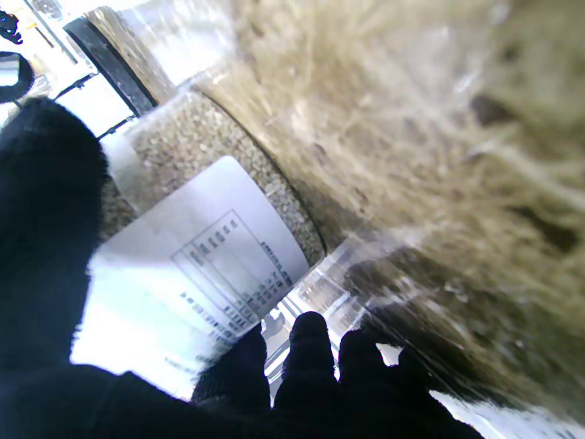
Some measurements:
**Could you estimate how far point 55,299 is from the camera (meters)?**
Looks like 0.055 m.

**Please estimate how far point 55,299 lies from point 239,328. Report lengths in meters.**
Somewhere around 0.048 m.

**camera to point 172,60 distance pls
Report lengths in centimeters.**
9.9 cm from the camera.

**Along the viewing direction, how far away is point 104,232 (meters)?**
0.074 m.

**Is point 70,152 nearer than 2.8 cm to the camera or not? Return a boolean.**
False

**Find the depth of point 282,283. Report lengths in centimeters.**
I'd say 9.5 cm.

